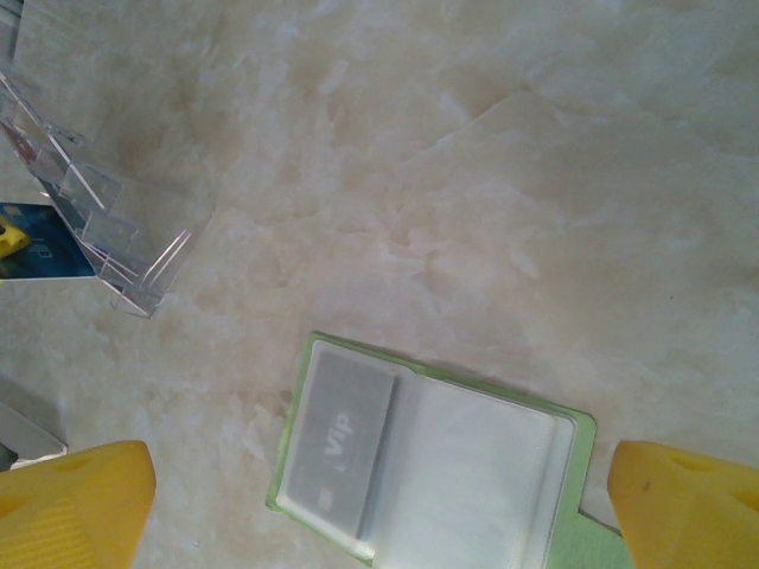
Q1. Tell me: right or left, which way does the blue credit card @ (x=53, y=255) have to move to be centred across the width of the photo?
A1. Right

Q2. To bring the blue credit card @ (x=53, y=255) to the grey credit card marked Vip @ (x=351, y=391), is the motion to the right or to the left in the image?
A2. Right

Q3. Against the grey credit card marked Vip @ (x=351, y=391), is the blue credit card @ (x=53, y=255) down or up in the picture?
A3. Up

